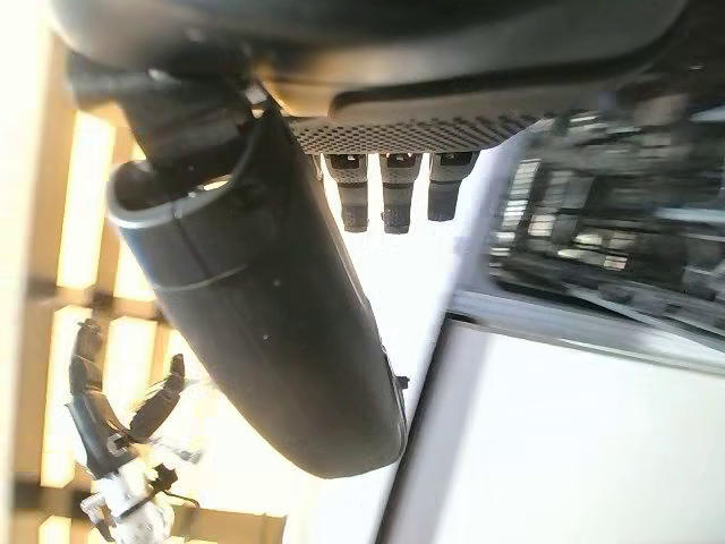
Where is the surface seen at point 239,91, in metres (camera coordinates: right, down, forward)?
(-0.017, -0.027, 0.049)

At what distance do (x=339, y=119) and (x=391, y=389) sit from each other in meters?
0.064

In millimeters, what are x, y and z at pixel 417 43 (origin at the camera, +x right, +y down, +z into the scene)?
(7, -29, 42)

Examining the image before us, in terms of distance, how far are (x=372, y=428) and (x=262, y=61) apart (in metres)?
0.079

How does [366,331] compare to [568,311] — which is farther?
[568,311]

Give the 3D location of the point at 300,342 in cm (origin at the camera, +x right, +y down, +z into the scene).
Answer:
(-1.1, 1.1, 6.3)

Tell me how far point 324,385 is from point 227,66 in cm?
5.6

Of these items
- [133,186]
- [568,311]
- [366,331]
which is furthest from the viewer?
[568,311]

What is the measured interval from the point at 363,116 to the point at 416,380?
236mm

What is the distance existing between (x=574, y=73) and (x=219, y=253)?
57 mm

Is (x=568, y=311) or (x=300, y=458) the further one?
(x=568, y=311)

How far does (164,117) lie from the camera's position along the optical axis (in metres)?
0.047

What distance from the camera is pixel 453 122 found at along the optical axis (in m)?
0.065

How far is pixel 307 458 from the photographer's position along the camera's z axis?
0.086m

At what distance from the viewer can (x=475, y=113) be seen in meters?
0.061

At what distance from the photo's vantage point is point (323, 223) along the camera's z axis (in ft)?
0.198

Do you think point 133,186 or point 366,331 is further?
point 366,331

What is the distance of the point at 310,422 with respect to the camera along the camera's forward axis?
0.076 meters

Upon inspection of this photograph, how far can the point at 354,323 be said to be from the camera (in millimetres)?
68

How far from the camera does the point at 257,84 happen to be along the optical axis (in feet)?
0.161

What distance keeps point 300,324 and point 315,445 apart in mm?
39

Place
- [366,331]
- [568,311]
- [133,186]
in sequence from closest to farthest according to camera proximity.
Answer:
[133,186]
[366,331]
[568,311]

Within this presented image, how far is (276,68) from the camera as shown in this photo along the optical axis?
0.151 feet
